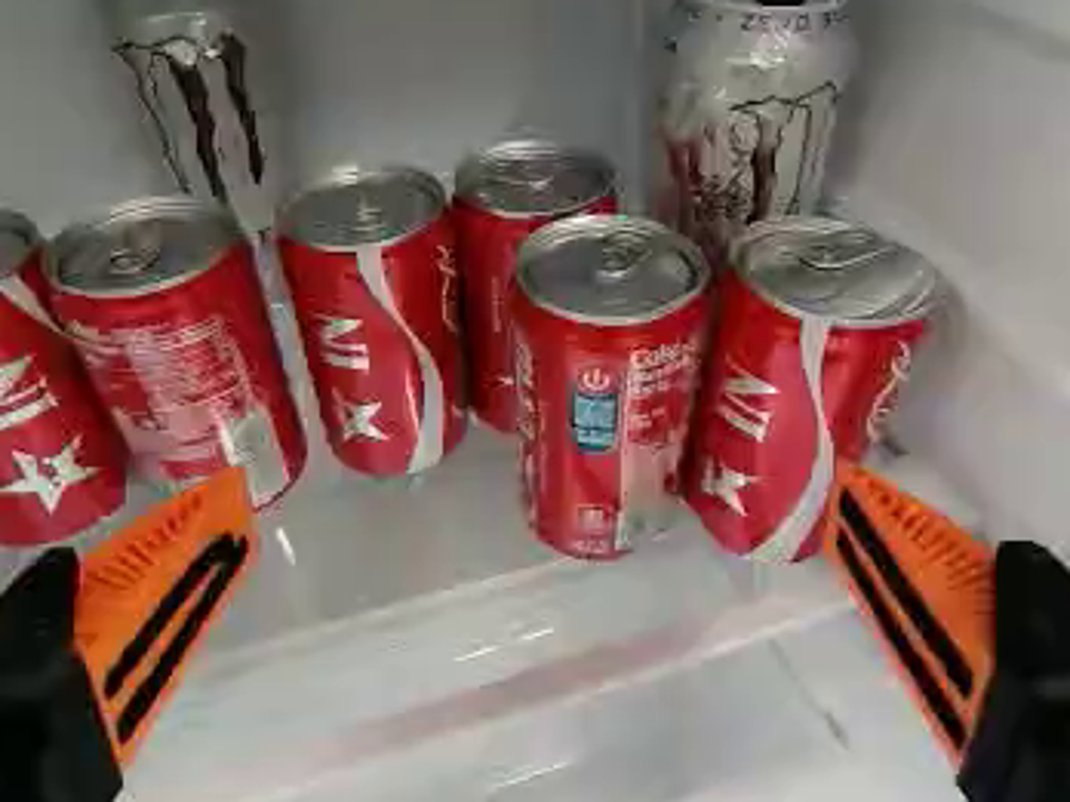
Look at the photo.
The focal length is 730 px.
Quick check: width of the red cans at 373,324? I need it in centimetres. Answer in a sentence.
To grasp the red cans at 373,324, the gripper must open about 5.1 centimetres.
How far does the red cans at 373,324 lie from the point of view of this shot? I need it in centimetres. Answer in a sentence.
In this image, the depth of the red cans at 373,324 is roughly 23.2 centimetres.
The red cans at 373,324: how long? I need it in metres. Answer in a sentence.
At full length, the red cans at 373,324 measures close to 0.110 metres.
